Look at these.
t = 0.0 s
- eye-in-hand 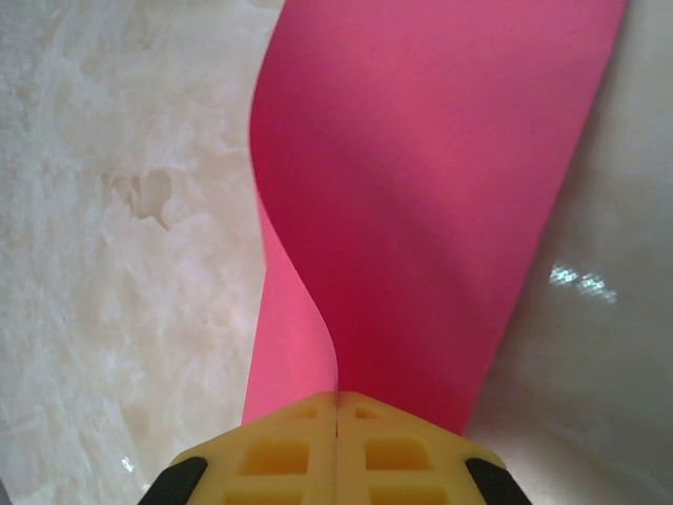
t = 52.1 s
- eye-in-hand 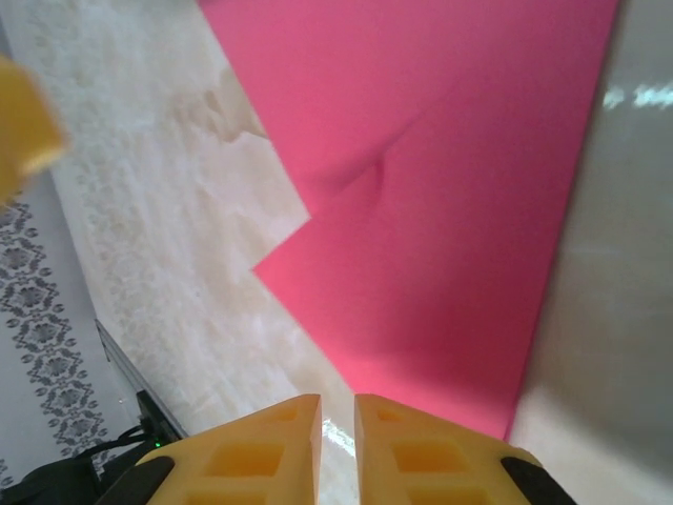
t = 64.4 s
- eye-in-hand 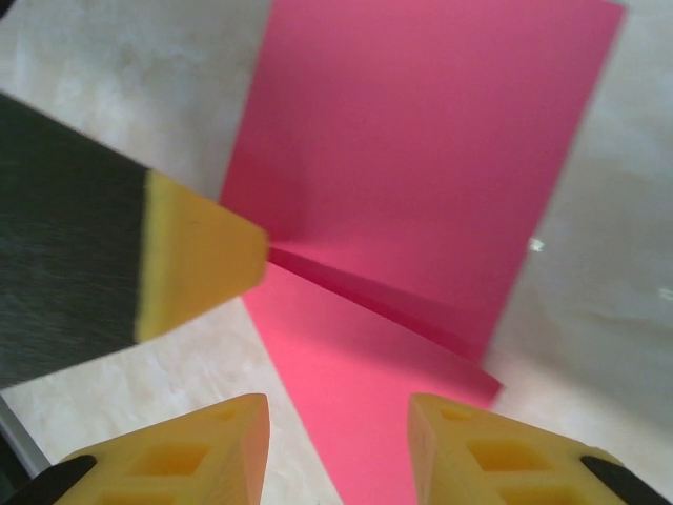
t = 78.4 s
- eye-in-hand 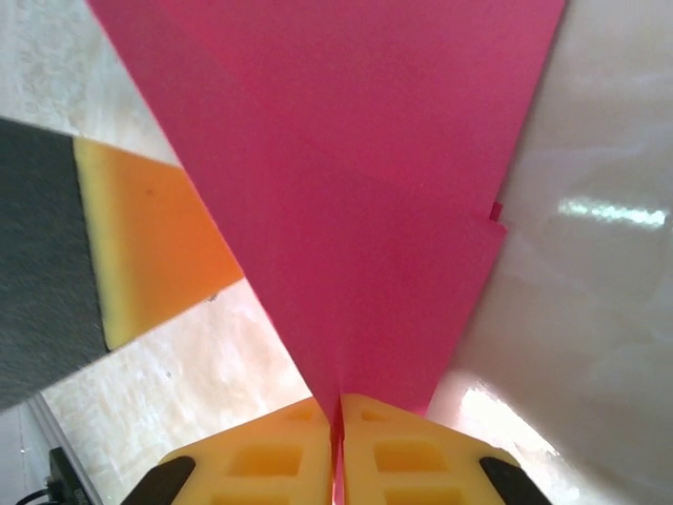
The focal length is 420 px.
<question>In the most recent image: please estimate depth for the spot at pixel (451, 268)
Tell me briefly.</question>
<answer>Close to 0.093 m.</answer>
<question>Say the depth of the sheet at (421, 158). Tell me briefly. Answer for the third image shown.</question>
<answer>Looks like 0.139 m.</answer>
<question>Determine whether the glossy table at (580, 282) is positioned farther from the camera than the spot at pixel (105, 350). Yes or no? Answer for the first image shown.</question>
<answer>No.</answer>
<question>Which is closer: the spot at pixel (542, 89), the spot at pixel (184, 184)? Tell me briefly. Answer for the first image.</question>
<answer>Pretty sure it's the spot at pixel (542, 89).</answer>
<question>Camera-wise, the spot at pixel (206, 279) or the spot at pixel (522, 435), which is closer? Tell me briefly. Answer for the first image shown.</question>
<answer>Pretty sure it's the spot at pixel (522, 435).</answer>
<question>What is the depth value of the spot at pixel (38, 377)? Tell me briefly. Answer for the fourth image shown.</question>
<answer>The spot at pixel (38, 377) sits about 0.064 m away.</answer>
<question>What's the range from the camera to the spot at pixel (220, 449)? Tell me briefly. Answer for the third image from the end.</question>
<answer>About 0.067 m from the camera.</answer>
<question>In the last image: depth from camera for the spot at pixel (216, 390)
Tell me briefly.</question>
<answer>0.190 m or so.</answer>
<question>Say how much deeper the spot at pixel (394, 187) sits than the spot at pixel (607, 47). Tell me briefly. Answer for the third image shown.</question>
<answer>It's 0.033 m deeper.</answer>
